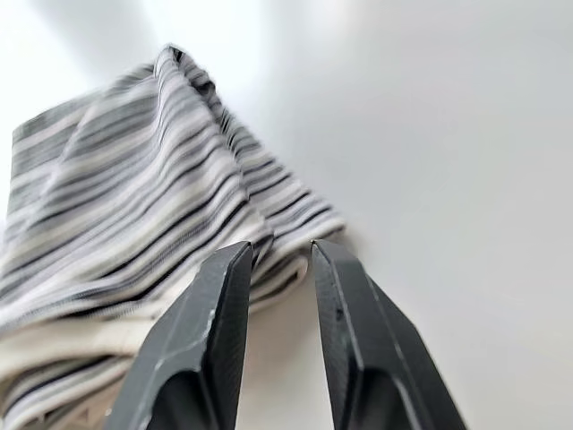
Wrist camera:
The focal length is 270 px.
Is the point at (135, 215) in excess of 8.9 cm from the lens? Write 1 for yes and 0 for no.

1

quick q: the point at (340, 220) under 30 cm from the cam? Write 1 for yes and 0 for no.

1

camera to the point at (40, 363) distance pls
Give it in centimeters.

Estimated at 11.6 cm.

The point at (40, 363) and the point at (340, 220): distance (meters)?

Approximately 0.149 m.

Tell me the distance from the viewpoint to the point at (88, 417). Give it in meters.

Looks like 0.114 m.

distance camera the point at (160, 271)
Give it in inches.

The point at (160, 271) sits about 5.4 in away.

